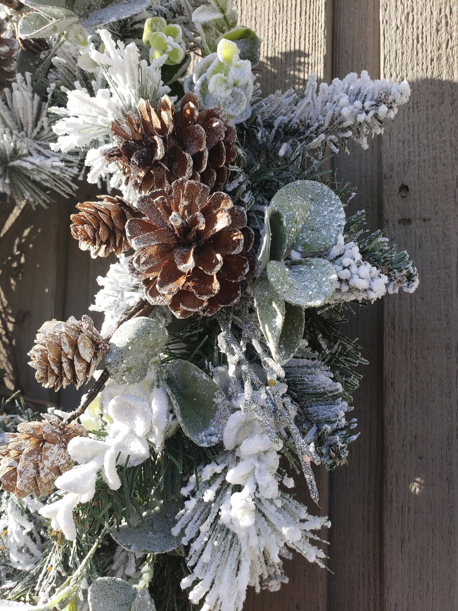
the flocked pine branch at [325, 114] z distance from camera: 38.7 cm
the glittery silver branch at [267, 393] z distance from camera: 32.1 cm
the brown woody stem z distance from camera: 33.8 cm
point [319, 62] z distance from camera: 44.4 cm
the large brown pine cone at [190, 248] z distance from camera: 31.5 cm
